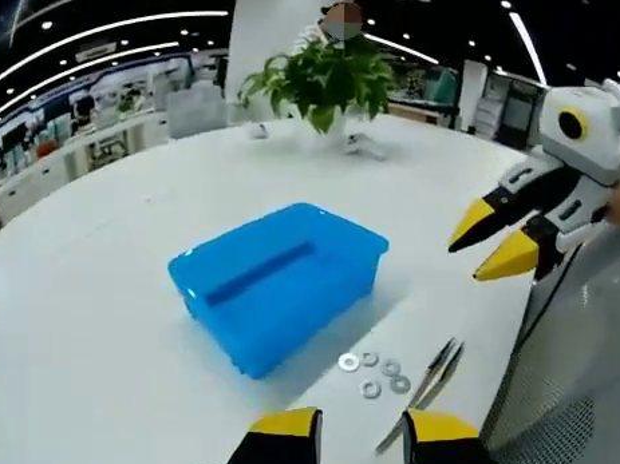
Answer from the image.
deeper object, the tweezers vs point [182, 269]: point [182, 269]
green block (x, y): not in this picture
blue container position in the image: [277, 276]
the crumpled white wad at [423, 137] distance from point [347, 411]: not in the image
